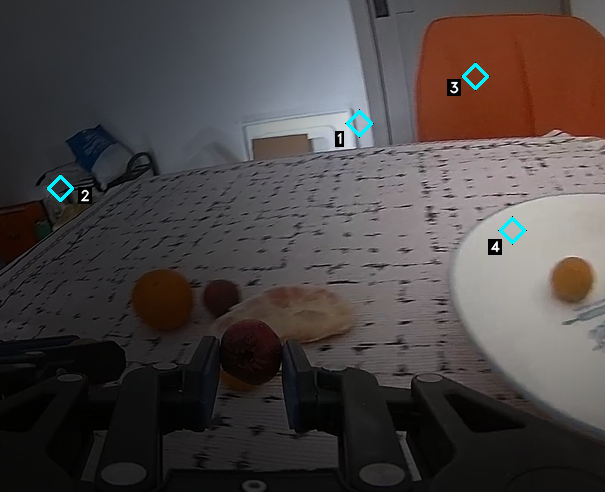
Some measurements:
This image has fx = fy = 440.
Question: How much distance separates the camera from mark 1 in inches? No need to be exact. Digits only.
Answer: 68

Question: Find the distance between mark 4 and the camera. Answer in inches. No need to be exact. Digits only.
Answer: 10

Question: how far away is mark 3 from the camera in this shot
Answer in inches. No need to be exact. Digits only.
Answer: 27

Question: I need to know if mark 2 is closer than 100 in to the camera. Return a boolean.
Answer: True

